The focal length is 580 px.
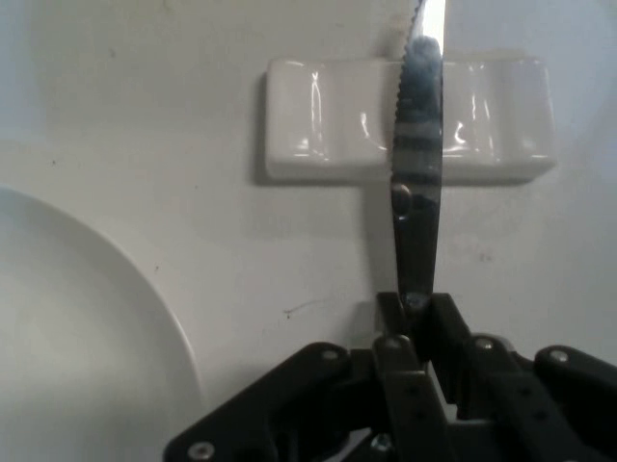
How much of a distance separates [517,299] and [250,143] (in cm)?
11.9

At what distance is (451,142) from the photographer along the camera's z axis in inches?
8.26

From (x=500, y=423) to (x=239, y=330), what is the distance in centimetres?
12.5

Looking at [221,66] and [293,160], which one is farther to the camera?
[221,66]

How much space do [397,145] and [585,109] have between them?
8.6cm

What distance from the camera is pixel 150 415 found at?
8.13 inches

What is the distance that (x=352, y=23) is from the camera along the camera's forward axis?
23.2 centimetres

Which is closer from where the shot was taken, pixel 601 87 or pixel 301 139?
pixel 301 139

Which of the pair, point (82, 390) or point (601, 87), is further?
point (601, 87)

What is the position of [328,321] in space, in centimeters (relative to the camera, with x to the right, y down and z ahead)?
(0.7, 3.5, 22.0)

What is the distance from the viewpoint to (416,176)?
0.650 ft

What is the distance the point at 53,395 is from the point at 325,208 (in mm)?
119

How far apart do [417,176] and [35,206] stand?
0.128m

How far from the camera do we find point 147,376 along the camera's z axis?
0.207 metres

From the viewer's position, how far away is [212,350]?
0.216 metres

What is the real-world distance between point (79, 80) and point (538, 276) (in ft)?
0.626

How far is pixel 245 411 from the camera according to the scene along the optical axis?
11.4 cm

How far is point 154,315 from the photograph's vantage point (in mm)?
200

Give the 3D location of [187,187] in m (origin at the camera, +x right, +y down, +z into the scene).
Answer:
(-0.046, -0.016, 0.222)

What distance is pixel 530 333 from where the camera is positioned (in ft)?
0.733

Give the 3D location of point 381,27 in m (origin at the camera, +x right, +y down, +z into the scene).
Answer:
(0.028, -0.080, 0.232)
